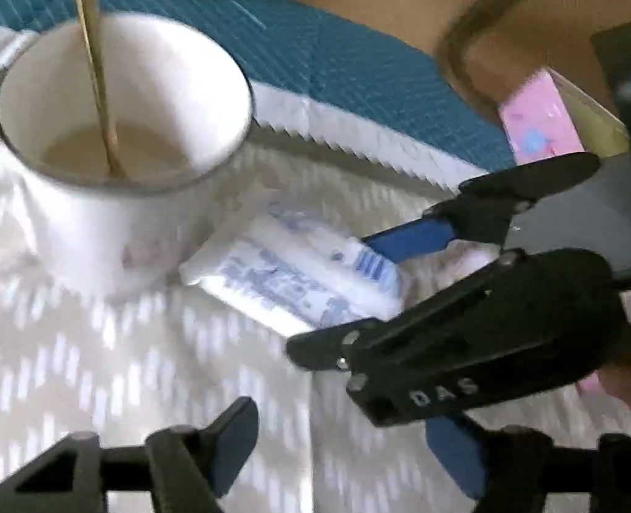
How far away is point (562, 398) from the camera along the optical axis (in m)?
0.280

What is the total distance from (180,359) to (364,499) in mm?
106

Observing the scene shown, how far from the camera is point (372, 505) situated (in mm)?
194

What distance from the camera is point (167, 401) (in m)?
0.179

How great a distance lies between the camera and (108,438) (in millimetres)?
161

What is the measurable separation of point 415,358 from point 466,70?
1.411 feet

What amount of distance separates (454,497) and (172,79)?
243 millimetres

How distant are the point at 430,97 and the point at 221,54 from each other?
0.281 metres

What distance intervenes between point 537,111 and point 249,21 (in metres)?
0.268

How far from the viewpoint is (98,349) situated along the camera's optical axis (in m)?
0.176

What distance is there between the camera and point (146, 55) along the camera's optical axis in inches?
6.66

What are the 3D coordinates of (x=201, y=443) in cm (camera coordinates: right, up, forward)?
(-2.8, -4.5, 10.3)

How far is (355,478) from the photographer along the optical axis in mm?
197

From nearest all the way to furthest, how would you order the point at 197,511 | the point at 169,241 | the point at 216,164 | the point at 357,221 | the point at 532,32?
the point at 197,511 → the point at 216,164 → the point at 169,241 → the point at 357,221 → the point at 532,32

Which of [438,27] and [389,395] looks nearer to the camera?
[389,395]

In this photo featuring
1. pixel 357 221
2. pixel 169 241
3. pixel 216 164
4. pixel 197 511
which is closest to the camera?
pixel 197 511

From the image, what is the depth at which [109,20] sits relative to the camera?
15.1cm

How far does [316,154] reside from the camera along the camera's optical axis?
0.289 meters

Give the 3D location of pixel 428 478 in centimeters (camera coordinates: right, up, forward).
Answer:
(5.7, -11.3, 21.2)

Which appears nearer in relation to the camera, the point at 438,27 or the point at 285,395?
the point at 285,395

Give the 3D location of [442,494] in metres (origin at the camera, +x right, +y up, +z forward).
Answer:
(0.065, -0.122, 0.210)

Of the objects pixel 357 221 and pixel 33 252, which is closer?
pixel 33 252

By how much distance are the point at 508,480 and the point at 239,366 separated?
146 millimetres
